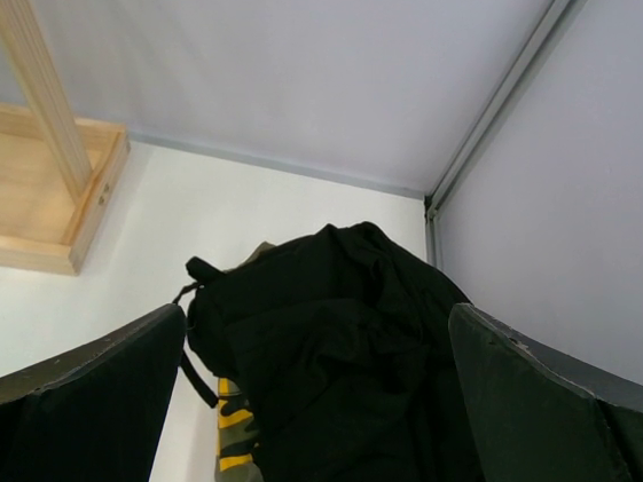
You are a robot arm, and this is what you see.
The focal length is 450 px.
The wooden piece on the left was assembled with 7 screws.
Please tell me the depth of the point near x=339, y=353 as seen from the camera. Answer in a sentence.
The camera sees the point near x=339, y=353 at a depth of 12.6 inches.
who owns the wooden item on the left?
Can't tell who owns it from the photo.
I want to know how far the spot at x=575, y=332 is from the camera. Answer in a sentence.
The spot at x=575, y=332 sits 17.2 inches from the camera.
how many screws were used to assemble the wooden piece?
It was assembled with 7 screws.
Next: the spot at x=407, y=465 or the spot at x=422, y=87, which is closer to the camera? Answer in a sentence.
Of the spot at x=407, y=465 and the spot at x=422, y=87, the one in front from the camera's view is the spot at x=407, y=465.
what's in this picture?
A crumpled black cloth item lies with some camouflage-patterned fabric on a white surface between two dark gripper fingers, with part of a wooden frame or stand at the left and pale panels behind.
